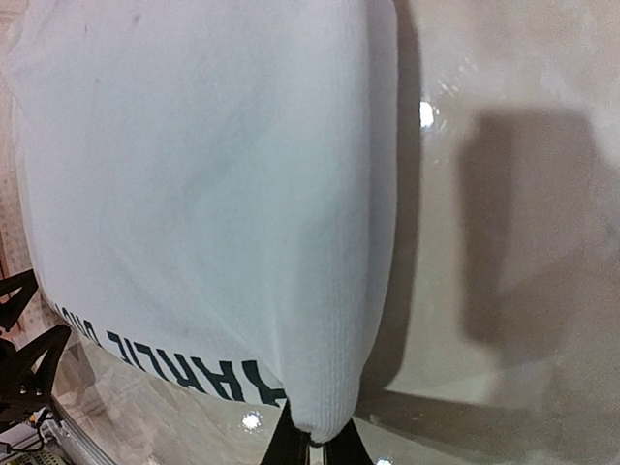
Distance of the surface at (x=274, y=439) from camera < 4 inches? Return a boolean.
true
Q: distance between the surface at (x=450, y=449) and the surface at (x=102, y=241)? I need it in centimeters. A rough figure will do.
16
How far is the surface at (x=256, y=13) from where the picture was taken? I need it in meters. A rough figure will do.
0.07
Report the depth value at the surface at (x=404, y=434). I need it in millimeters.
87
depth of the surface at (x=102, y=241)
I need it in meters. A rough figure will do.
0.13
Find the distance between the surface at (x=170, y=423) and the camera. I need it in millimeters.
158
